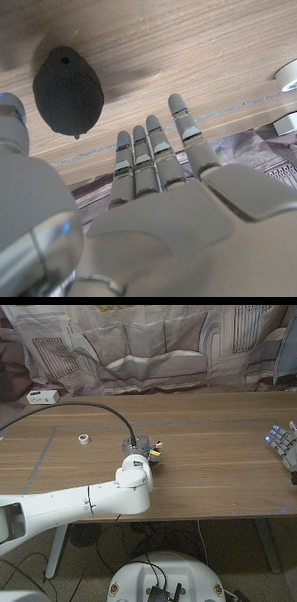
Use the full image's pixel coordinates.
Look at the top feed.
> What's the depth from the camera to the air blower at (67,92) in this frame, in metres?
0.128 m
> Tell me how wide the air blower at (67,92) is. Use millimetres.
50 mm
